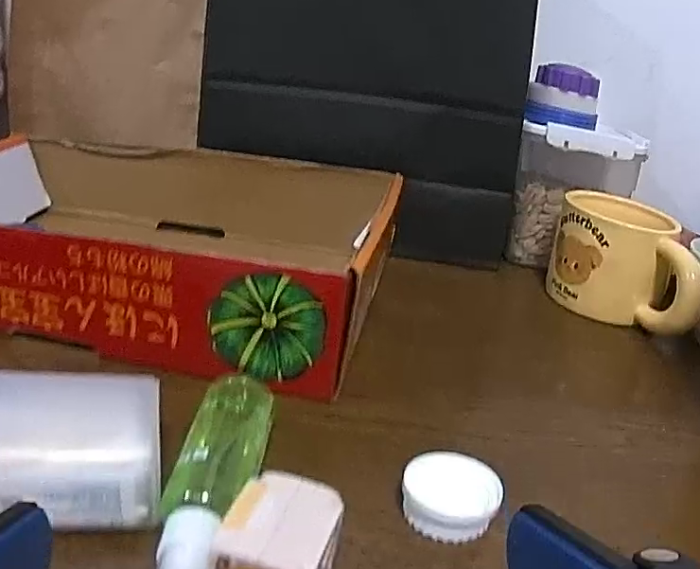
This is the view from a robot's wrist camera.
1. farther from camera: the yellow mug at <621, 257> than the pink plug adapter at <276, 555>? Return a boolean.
True
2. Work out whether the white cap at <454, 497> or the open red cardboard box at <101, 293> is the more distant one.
open red cardboard box
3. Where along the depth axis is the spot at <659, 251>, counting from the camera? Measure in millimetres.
479
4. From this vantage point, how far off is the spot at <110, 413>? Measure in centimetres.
25.4
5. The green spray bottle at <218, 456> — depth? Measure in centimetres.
25.9
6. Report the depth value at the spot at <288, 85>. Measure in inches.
21.6
